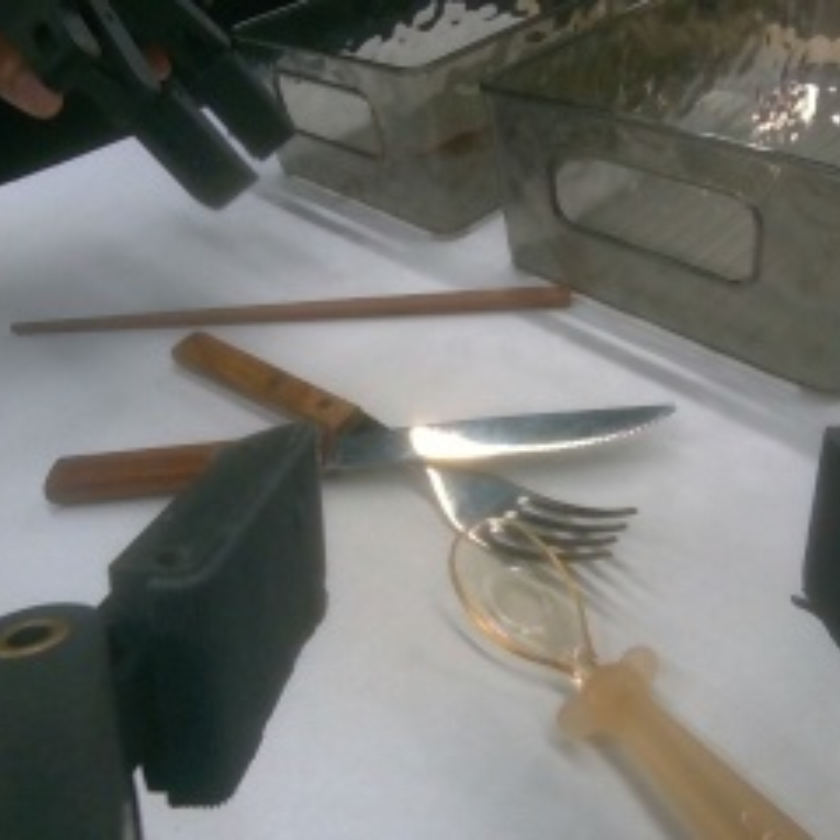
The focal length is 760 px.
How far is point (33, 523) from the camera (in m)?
0.25
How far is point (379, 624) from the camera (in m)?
0.20
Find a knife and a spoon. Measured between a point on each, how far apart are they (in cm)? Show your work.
Knife: pixel (134, 474), depth: about 24.5 cm
Spoon: pixel (519, 596), depth: about 20.4 cm
Offset in the image plane: about 12.6 cm
Depth offset = 24.5 - 20.4 = 4.1 cm
Total distance = sqrt(offset in the image plane^2 + depth offset^2) = sqrt(12.6^2 + 4.1^2) = 13.3 cm
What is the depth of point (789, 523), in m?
0.21
